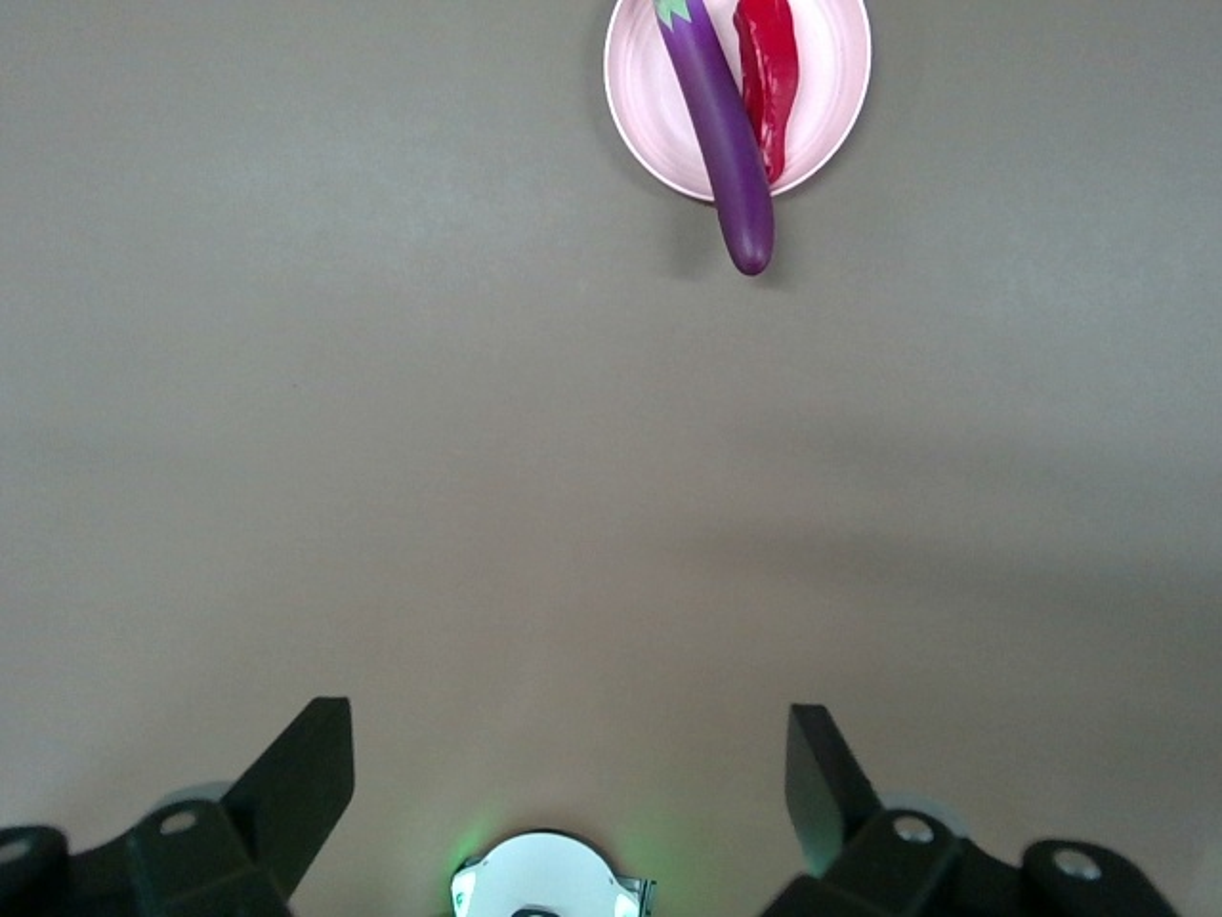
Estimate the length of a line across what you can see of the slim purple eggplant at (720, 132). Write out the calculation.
Physical size ≈ 3.8 cm
Edge pixels: (698, 139), (749, 124)
Size in pixels = √((749 - 698)² + (139 - 124)²) = 53 px
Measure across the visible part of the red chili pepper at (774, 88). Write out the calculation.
Physical size ≈ 4.0 cm
Edge pixels: (743, 93), (798, 86)
Size in pixels = √((798 - 743)² + (93 - 86)²) = 55 px
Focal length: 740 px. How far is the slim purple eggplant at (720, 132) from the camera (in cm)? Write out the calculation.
Distance from the camera = focal length × physical size / size in pixels = 740 × 3.8 / 53 = 53.1 cm
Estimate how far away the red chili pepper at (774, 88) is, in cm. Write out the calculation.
Distance from the camera = focal length × physical size / size in pixels = 740 × 4.0 / 55 = 53.8 cm
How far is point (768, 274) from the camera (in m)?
0.606
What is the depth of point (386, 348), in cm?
63.4
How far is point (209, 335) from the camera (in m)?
0.640
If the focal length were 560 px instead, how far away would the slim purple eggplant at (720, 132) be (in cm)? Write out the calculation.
Distance from the camera = focal length × physical size / size in pixels = 560 × 3.8 / 53 = 40.2 cm
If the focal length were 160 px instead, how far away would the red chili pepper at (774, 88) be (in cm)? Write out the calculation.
Distance from the camera = focal length × physical size / size in pixels = 160 × 4.0 / 55 = 11.6 cm
